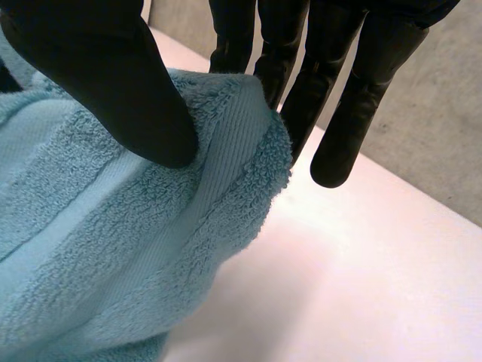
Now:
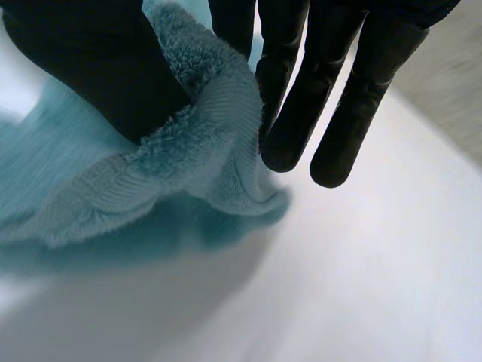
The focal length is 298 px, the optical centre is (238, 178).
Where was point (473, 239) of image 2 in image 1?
out of view
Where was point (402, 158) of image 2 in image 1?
[464, 276]
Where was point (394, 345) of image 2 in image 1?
out of view
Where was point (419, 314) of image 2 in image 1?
out of view
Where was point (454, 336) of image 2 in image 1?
out of view
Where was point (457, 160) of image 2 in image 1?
out of view
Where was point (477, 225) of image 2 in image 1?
out of view
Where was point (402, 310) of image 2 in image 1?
out of view
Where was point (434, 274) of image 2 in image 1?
out of view
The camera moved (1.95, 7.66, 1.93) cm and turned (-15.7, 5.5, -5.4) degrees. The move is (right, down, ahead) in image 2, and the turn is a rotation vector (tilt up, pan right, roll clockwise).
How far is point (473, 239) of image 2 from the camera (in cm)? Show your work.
Same point in image 1: out of view, so can't triangulate
Estimated depth ≈ 41.6 cm
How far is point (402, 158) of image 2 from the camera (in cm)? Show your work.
Same point in image 1: (464, 276)
Lens distortion: small
With the camera's turn undone = (464, 276) rotated by (15.7, -5.5, 5.4) degrees = (406, 205)
Disparity in y = 205 - 158 = 47 px
Pixels from centre = 205 - 178 = 27 px
Depth = (focal length · move down - pixels from centre · move ahead) / disparity = (298 · 7.66 - 27 · 1.93) / 47 = (2282.68 - 52.11) / 47 = 2230.57 / 47 = 47.5 cm
